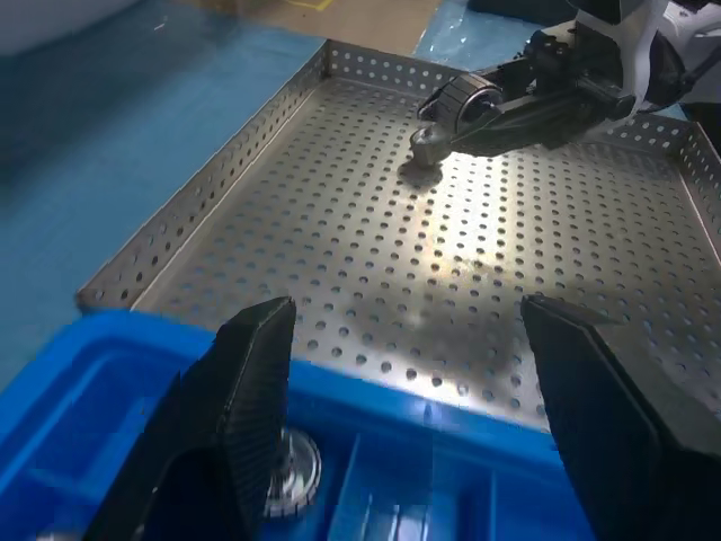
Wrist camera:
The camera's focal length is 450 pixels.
Along the camera's viewing axis, the surface at (512, 347) is 27.5 centimetres out.
Seen from the camera, the surface at (20, 46) lies at a depth of 49.3 centimetres.
In this photo, of the surface at (696, 61) and the surface at (550, 413), the more distant one is the surface at (696, 61).
The z-distance from the camera to the surface at (38, 242) is 30.4 centimetres.
The distance from the camera to the surface at (429, 35) is 61.7 centimetres.
The picture puts the surface at (388, 467) at a depth of 19.7 centimetres.
The distance separating the surface at (696, 61) and the surface at (38, 242) is roughly 43.6 centimetres.
